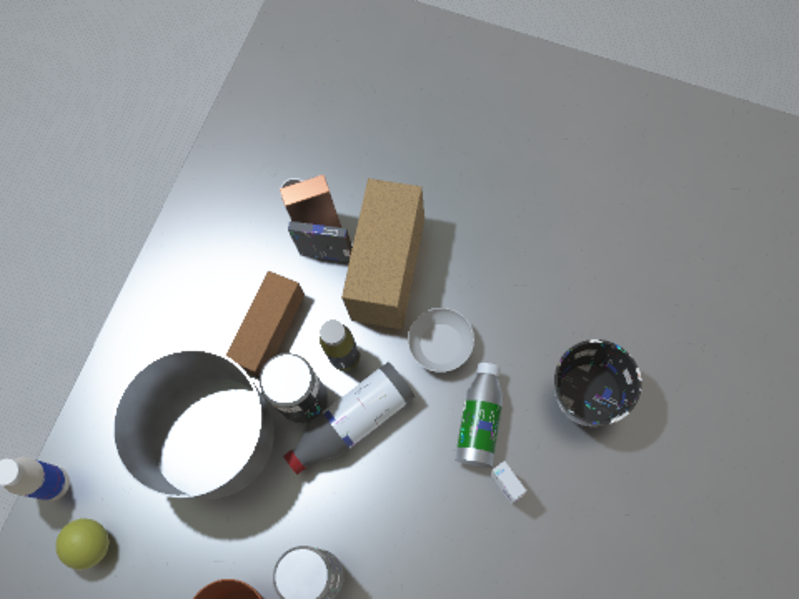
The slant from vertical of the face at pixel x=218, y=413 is 90 degrees.
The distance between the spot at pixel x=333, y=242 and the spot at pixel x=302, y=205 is 6 cm.
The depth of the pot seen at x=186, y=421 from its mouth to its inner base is 12 cm.
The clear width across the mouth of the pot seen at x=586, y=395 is 10 cm.
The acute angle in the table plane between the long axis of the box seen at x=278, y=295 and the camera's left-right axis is 66 degrees.
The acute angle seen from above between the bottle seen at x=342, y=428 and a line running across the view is 38 degrees.
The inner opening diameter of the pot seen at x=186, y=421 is 17 cm.
